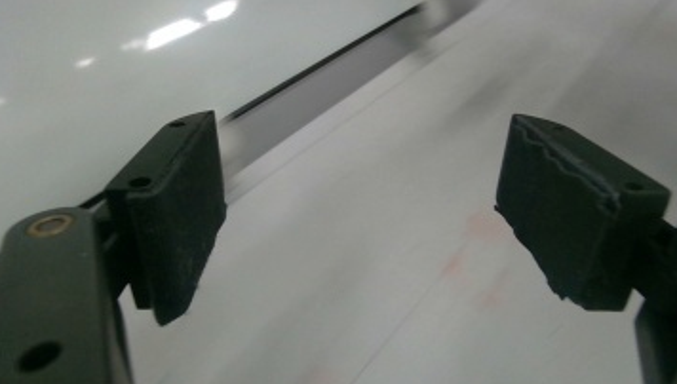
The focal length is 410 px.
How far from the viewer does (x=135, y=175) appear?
0.079 m

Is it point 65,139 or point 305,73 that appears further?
point 305,73

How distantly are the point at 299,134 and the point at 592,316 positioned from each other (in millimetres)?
168

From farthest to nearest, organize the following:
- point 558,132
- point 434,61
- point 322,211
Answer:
point 434,61
point 322,211
point 558,132

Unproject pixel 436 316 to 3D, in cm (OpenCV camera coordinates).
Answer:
(4.2, 5.4, 18.0)

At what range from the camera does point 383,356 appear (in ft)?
0.548

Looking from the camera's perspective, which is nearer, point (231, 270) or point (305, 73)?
point (231, 270)

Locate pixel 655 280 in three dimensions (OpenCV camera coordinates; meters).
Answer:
(0.057, 0.016, 0.074)

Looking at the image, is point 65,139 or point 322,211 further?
point 322,211

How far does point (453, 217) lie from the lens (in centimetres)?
21.0

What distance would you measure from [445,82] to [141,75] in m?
0.185

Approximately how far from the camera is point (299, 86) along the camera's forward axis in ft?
0.797

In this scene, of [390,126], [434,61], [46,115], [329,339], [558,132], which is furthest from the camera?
[434,61]

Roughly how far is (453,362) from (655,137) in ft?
0.734

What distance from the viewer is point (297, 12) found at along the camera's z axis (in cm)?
20.3

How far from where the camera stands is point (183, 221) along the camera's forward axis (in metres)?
0.085

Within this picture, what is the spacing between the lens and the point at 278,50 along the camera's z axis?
19.7 cm

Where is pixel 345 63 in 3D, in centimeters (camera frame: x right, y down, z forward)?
(0.4, -8.2, 26.1)

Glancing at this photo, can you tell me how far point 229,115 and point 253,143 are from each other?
0.034 meters

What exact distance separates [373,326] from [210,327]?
0.215 ft

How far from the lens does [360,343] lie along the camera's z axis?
168 mm

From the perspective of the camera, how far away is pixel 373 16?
9.21 inches

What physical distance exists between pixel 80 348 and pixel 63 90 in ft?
0.421
